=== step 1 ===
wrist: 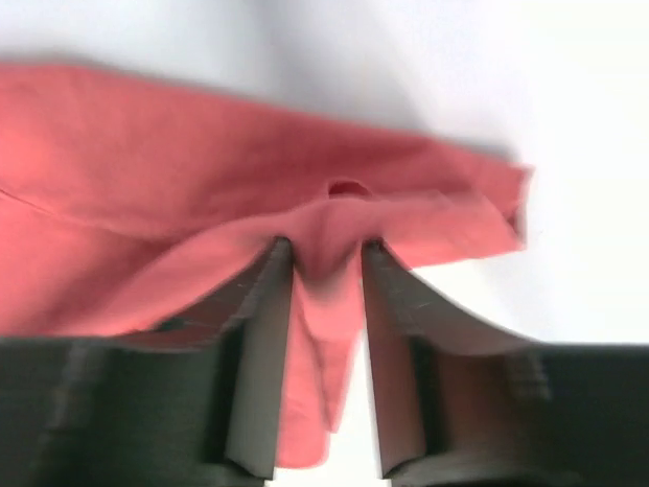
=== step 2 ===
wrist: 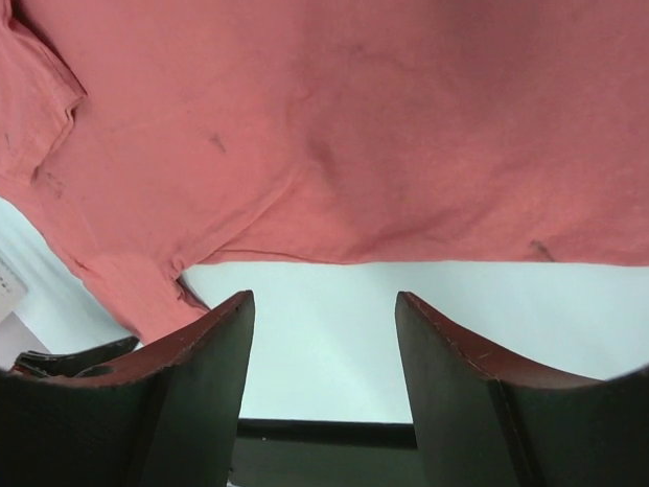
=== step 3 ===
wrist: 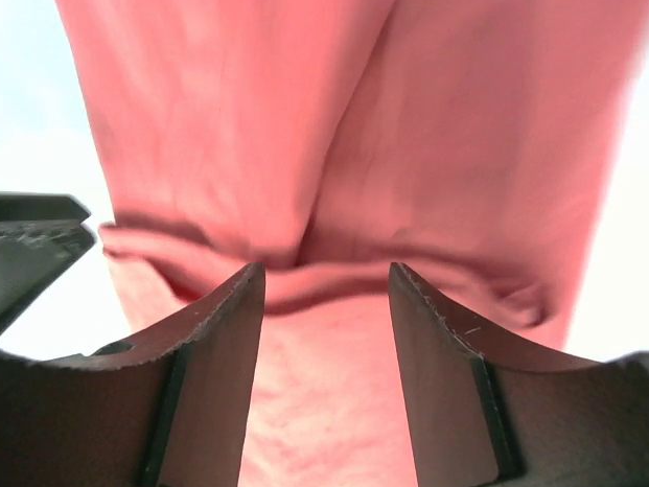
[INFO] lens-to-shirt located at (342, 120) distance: 6.9 inches
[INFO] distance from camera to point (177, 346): 3.0 inches
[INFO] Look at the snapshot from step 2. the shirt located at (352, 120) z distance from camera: 9.8 inches
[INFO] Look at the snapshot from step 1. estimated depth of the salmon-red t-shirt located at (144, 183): 8.2 inches
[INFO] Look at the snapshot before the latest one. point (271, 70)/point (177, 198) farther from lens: point (177, 198)
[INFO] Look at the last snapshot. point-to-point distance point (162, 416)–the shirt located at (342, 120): 5.5 inches
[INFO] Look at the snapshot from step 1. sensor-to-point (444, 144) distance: 7.7 inches
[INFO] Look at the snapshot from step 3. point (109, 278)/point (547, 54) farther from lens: point (109, 278)
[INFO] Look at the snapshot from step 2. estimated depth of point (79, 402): 1.9 inches
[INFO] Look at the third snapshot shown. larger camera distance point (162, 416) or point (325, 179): point (325, 179)
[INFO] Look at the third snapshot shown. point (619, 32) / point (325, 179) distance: 4.8 inches
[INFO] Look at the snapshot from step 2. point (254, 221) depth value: 12.9 inches
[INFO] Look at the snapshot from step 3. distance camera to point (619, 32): 5.4 inches
